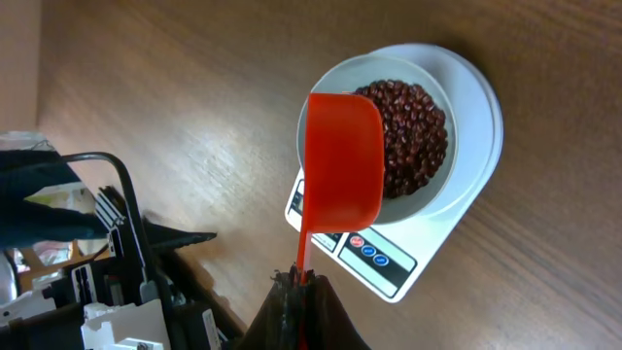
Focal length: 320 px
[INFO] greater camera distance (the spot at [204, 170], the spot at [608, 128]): the spot at [204, 170]
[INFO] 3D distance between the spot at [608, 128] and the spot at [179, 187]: 49.9 centimetres
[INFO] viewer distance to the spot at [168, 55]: 46.5 centimetres
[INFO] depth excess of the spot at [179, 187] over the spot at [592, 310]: 26.0 centimetres
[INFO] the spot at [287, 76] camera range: 35.5 centimetres
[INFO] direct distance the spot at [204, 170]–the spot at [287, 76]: 19.2 centimetres
